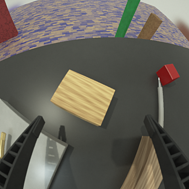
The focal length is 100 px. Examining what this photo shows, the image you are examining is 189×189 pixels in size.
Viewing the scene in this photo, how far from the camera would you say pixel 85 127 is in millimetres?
140

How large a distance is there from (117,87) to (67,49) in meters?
0.12

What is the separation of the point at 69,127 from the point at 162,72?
0.20 m

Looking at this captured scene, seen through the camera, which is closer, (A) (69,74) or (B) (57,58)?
(A) (69,74)

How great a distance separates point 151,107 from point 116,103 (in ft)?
0.23

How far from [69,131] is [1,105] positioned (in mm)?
122

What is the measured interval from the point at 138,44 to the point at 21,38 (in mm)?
2169

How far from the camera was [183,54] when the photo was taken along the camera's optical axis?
24.4 cm

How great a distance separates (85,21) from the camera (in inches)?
64.50

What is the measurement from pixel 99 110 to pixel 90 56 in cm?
11.2

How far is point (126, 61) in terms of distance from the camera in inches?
7.40

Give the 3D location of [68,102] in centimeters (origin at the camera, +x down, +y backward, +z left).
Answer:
(1.0, -12.1, 3.2)

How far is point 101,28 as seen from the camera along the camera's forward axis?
63.03 inches

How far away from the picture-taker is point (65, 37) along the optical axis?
143.6cm

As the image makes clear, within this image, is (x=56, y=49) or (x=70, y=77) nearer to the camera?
(x=70, y=77)

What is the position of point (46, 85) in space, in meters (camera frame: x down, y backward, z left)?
(-0.014, -0.155, 0.080)

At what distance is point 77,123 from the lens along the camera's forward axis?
5.54 inches

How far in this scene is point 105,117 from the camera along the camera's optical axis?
148 millimetres

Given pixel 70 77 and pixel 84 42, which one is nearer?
pixel 70 77

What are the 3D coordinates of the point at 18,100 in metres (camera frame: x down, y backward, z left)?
(0.010, -0.140, 0.134)

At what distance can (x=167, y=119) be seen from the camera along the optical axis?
156 millimetres
